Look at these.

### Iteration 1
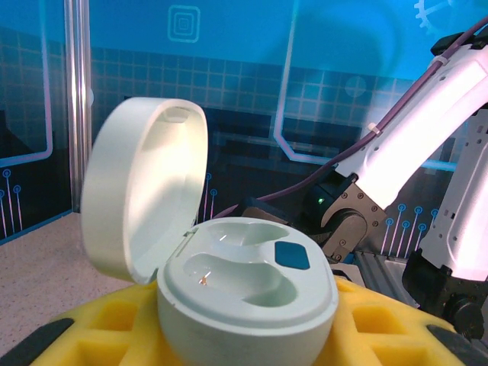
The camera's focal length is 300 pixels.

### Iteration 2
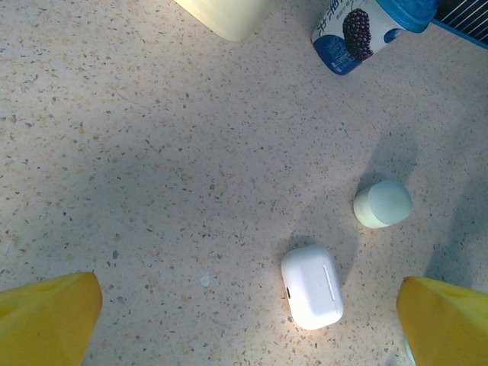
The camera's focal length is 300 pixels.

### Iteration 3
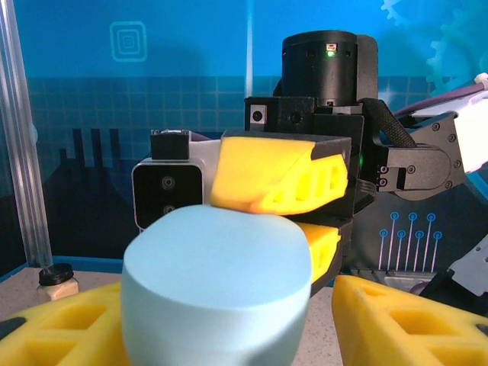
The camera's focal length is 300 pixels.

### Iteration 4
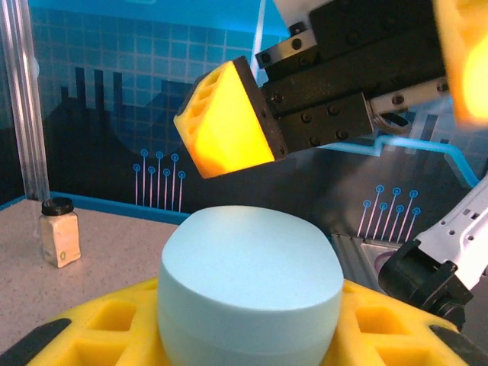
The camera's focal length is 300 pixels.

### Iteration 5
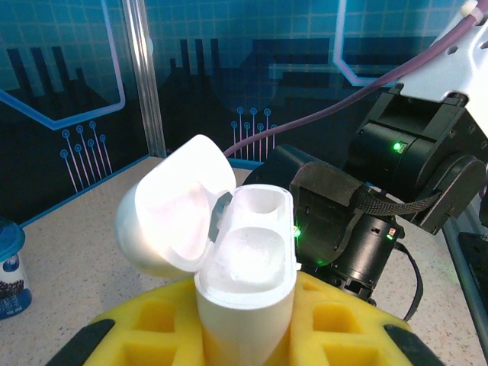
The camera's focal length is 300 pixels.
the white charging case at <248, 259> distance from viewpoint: 6.5 centimeters
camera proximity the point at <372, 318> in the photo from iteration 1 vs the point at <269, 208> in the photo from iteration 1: the point at <372, 318> in the photo from iteration 1
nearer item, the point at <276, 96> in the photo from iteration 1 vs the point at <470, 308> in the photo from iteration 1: the point at <470, 308> in the photo from iteration 1
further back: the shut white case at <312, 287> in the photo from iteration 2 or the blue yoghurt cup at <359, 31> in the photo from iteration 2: the blue yoghurt cup
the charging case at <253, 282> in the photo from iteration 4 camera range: 5.3 centimeters
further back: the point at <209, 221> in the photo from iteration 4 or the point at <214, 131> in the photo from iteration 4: the point at <214, 131> in the photo from iteration 4
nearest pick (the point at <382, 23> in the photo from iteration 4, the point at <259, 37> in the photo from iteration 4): the point at <382, 23> in the photo from iteration 4
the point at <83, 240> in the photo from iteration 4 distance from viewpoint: 55.4 centimeters
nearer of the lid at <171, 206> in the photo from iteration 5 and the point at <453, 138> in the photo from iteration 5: the lid at <171, 206> in the photo from iteration 5
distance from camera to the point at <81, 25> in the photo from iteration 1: 68.7 centimeters
